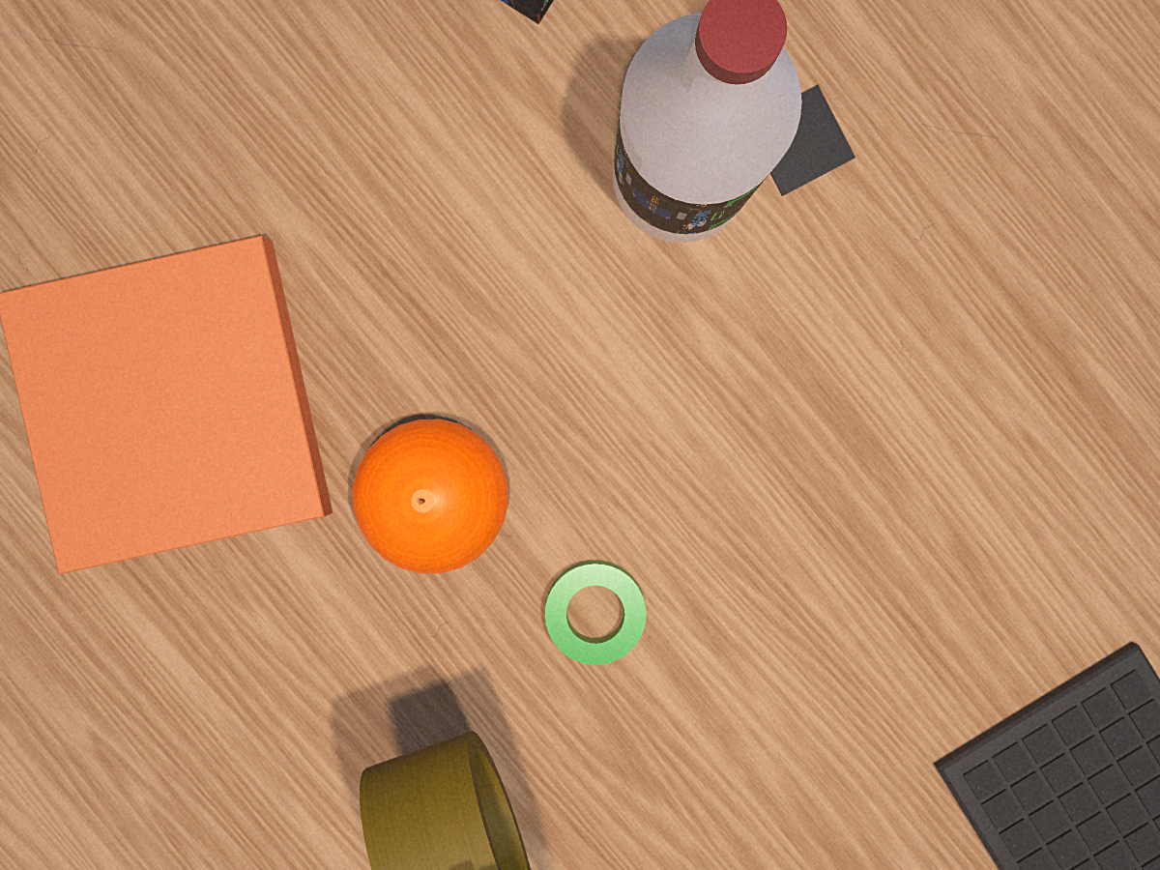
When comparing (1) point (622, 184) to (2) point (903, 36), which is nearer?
(1) point (622, 184)

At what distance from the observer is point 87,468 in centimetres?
75.0

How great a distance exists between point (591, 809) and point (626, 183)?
349 mm

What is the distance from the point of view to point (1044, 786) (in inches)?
30.07

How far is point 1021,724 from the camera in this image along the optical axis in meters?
0.766

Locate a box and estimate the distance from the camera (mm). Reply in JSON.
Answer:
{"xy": [164, 404], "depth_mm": 749}

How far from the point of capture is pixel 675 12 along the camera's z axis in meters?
0.771

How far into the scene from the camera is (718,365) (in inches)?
30.55

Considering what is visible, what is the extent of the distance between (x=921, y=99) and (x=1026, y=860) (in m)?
0.424

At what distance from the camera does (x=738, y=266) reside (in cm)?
77.5

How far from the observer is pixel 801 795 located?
78.1cm

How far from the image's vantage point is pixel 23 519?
77.9 centimetres

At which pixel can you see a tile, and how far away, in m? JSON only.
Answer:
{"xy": [812, 145], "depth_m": 0.770}

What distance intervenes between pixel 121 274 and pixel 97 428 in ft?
0.276

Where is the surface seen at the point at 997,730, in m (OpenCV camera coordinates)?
(0.231, 0.163, 0.770)

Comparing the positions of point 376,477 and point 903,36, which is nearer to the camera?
point 376,477

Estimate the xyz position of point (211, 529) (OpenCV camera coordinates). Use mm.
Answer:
(-199, 51, 751)

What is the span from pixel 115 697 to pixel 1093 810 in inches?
21.51
